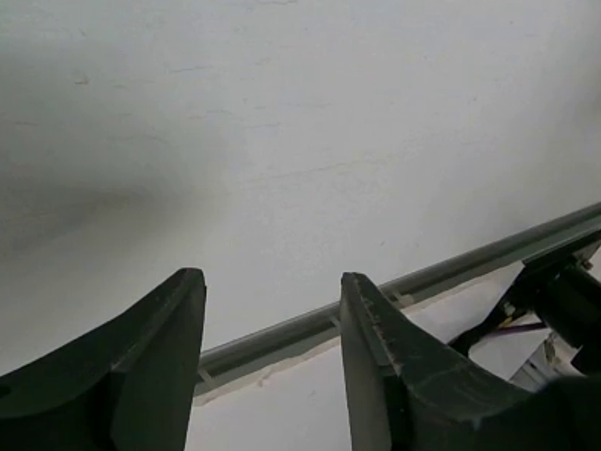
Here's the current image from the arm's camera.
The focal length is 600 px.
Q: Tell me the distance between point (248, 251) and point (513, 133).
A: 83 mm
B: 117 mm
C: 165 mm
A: C: 165 mm
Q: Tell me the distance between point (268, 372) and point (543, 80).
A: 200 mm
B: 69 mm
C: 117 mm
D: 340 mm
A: A: 200 mm
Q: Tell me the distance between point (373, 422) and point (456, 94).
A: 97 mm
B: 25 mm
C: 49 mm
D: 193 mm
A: D: 193 mm
